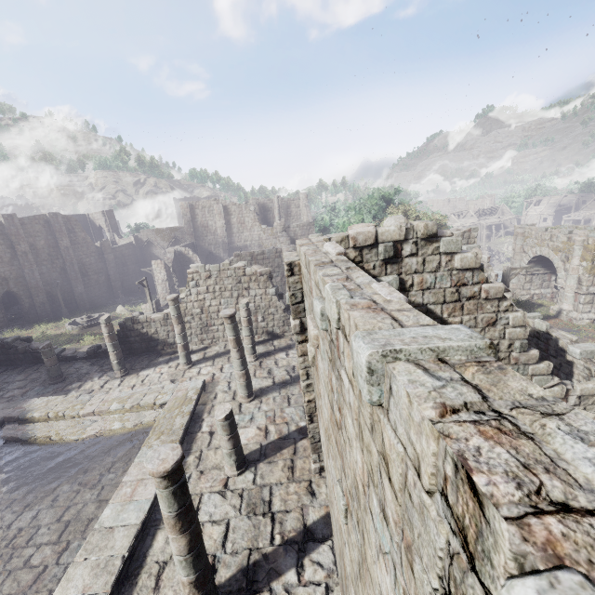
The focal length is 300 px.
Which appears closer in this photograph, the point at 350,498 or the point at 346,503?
the point at 350,498

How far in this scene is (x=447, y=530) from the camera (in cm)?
111

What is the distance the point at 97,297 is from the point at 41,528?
39015mm

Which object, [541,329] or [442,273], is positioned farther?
[541,329]

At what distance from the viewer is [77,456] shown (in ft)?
35.6

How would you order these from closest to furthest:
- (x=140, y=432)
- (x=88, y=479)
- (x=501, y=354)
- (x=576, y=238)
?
(x=501, y=354) < (x=88, y=479) < (x=140, y=432) < (x=576, y=238)

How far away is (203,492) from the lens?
8.66 m

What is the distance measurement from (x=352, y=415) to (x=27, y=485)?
12741mm

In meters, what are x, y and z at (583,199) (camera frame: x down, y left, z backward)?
(-19.95, -58.14, -60.50)

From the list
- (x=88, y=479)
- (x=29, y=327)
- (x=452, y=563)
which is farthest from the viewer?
(x=29, y=327)

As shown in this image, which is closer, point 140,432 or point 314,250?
point 314,250

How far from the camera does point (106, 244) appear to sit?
136 feet

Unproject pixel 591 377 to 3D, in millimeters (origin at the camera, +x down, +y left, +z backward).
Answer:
(2693, -9852, -9961)

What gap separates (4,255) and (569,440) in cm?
4521

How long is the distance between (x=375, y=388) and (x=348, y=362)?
113 centimetres

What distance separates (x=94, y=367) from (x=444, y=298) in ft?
60.4

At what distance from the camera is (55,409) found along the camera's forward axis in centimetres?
1280

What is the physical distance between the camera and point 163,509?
5020 millimetres

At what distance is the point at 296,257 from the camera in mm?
7062

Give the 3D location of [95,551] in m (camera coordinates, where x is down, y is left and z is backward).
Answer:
(6.04, 4.80, -7.06)

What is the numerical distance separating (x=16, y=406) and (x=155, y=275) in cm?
2119

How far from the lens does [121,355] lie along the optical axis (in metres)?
15.5

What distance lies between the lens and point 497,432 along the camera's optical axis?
1.12 m
